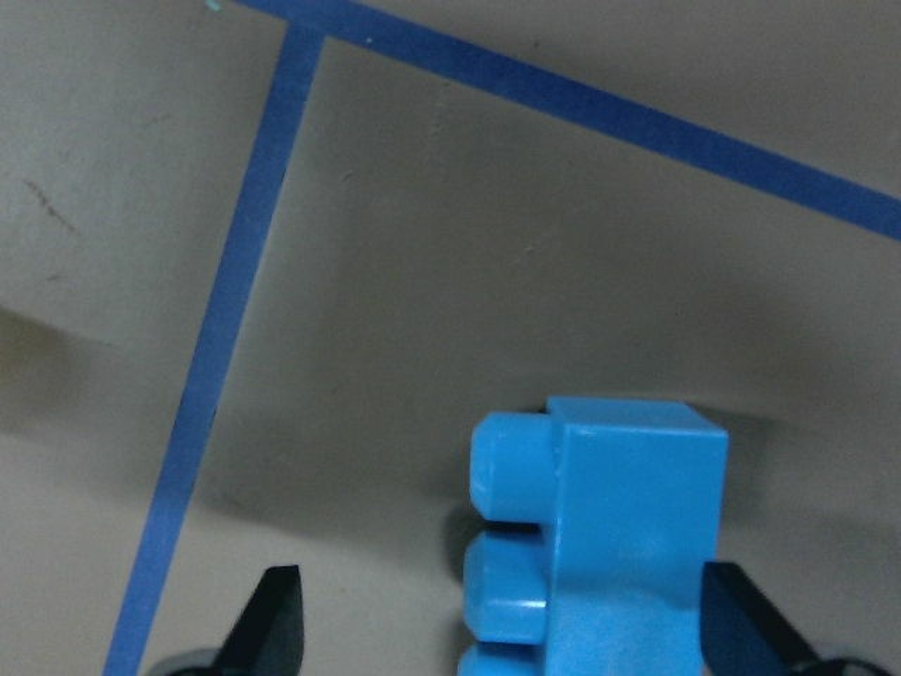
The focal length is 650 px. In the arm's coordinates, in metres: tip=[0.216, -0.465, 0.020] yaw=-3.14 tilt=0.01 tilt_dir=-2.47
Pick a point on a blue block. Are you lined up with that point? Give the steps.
Blue block: at (593, 595)
Where the gripper would land: (504, 574)
Error right in the picture: about 0.020 m
Error up in the picture: about -0.001 m
Picture right, in the arm's axes = (cos(yaw), sin(yaw)) = (cos(-3.14), sin(-3.14)) = (-1.000, -0.002)
Picture up, in the arm's axes = (-sin(yaw), cos(yaw)) = (0.002, -1.000)
Move = error right * picture right + error up * picture up = 0.020 * (-1.000, -0.002) + (-0.001) * (0.002, -1.000) = (-0.020, 0.001) m
Target = tip + move = (0.216, -0.465) + (-0.020, 0.001) = (0.196, -0.464) m
Length of the move = sqrt((-0.020)^2 + 0.001^2) = 0.02002 m
Lined up (within 0.02 m)? 0.02002 >= 0.02, so no
